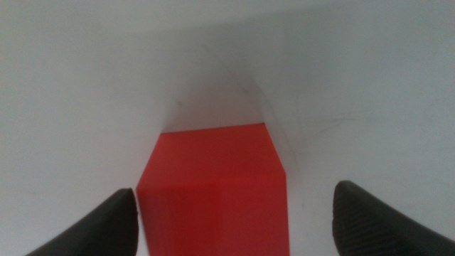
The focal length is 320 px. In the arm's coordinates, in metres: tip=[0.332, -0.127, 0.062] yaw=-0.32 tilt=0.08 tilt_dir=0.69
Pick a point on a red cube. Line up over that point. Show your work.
Red cube: pixel (213, 186)
Spot straight below the gripper: (241, 206)
Error right in the image ≈ -0.009 m
Error up in the image ≈ 0.015 m
Image right, in the arm's axes = (cos(yaw), sin(yaw)) = (cos(-0.32), sin(-0.32)) = (0.949, -0.315)
Image up, in the arm's axes = (-sin(yaw), cos(yaw)) = (0.315, 0.949)
Move = error right * image right + error up * image up = -0.009 * (0.949, -0.315) + 0.015 * (0.315, 0.949) = (-0.004, 0.017) m
New position = tip + move = (0.332, -0.127) + (-0.004, 0.017) = (0.328, -0.110) m
Length of the move = sqrt((-0.004)^2 + 0.017^2) = 0.017 m
Lined up before the move (within 0.02 m)? 0.017 < 0.02, so yes
